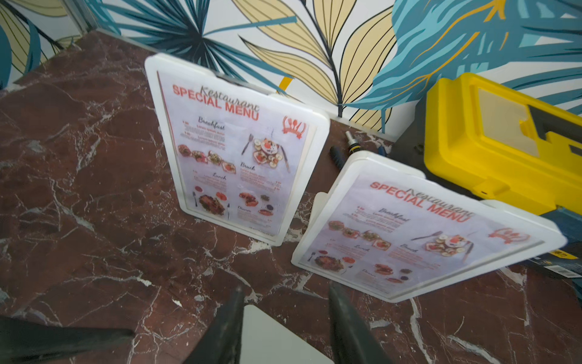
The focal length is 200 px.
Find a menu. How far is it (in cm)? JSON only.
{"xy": [239, 143], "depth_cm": 20.9}
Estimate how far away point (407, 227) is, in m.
0.190
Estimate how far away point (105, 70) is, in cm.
44.0
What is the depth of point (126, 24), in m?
0.493
